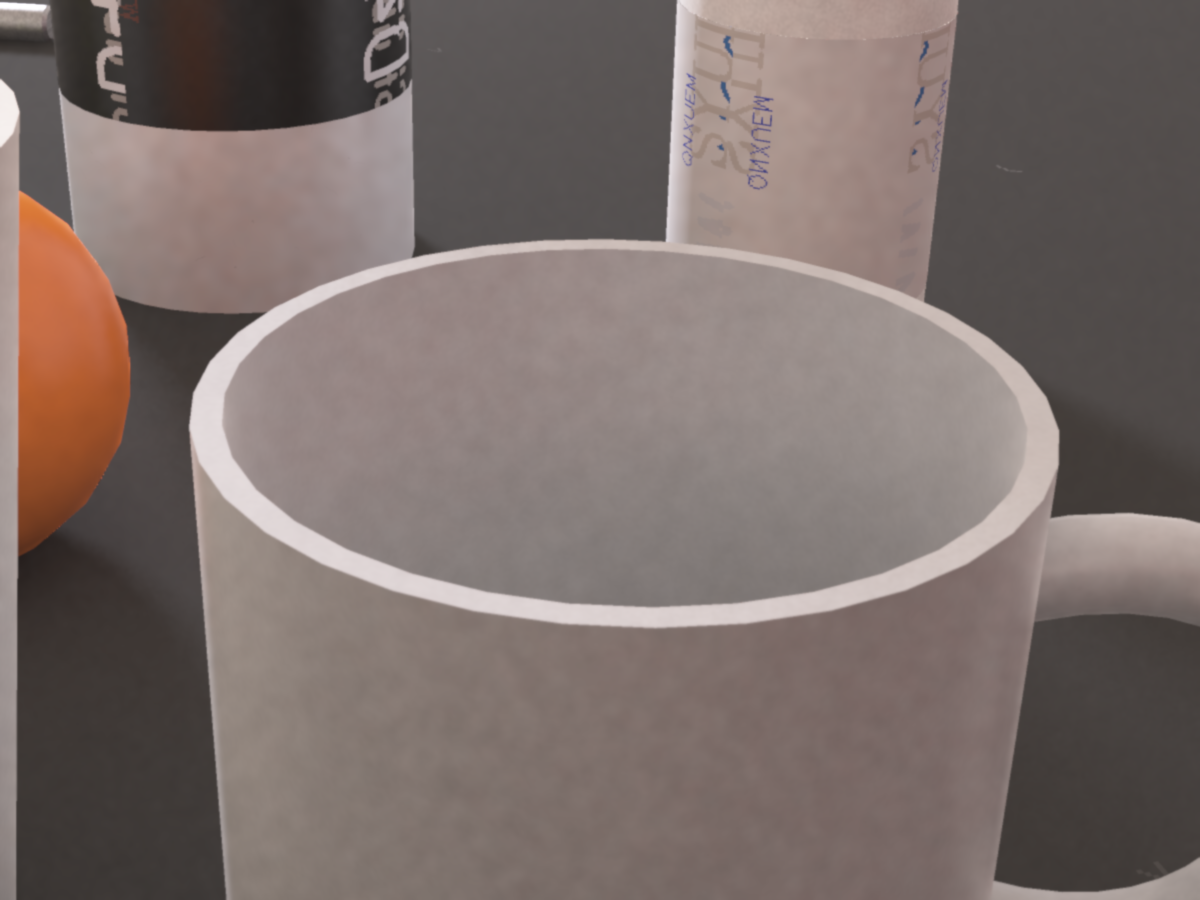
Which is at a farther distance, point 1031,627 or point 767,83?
point 767,83

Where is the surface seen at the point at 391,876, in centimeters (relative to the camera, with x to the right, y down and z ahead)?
(-1.9, 3.8, 17.1)

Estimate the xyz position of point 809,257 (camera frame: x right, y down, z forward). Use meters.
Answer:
(0.040, -0.037, 0.369)

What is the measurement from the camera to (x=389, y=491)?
228mm

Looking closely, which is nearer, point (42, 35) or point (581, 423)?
point (581, 423)

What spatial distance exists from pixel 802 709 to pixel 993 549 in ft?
0.073

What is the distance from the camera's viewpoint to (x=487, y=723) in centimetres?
15.9

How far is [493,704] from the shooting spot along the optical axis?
0.158 meters

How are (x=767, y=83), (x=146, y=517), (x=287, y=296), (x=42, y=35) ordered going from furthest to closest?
(x=42, y=35) → (x=287, y=296) → (x=767, y=83) → (x=146, y=517)

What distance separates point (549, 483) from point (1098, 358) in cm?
19.6

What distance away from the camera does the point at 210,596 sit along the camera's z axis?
181 millimetres

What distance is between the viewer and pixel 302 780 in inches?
6.84

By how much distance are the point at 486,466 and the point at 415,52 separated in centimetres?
37.5

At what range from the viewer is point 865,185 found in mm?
363

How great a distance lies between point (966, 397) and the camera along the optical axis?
0.672 feet

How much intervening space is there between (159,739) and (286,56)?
164 millimetres

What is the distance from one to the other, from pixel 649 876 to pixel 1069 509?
196 mm

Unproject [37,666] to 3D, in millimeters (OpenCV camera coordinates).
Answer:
(-84, 33, 289)

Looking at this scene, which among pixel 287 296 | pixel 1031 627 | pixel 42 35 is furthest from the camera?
pixel 42 35

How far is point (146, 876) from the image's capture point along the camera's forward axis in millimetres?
248

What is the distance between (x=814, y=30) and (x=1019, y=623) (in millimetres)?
194

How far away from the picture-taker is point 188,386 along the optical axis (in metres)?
0.376

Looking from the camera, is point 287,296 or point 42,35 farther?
point 42,35
